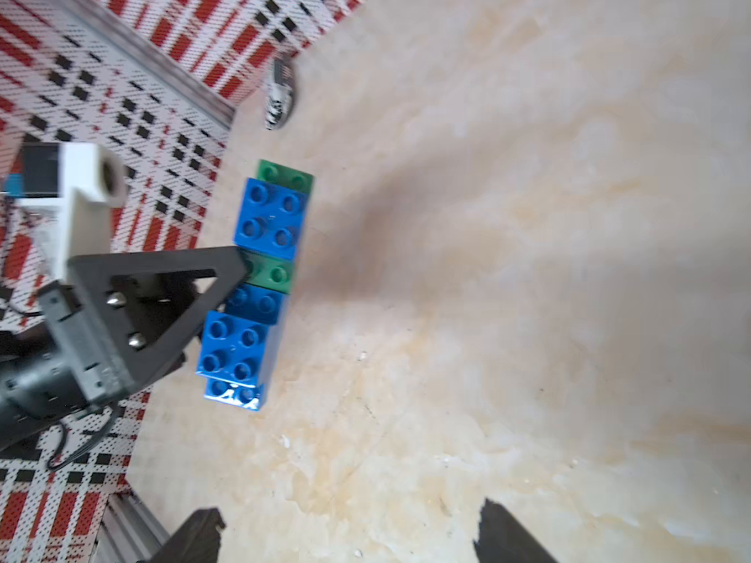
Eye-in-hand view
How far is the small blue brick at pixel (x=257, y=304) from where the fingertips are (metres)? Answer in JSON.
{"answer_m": 0.137}
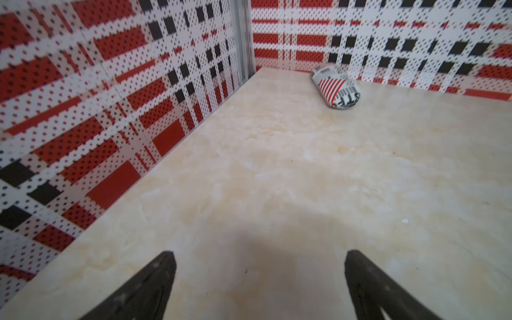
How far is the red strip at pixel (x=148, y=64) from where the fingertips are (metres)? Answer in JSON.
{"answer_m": 0.313}
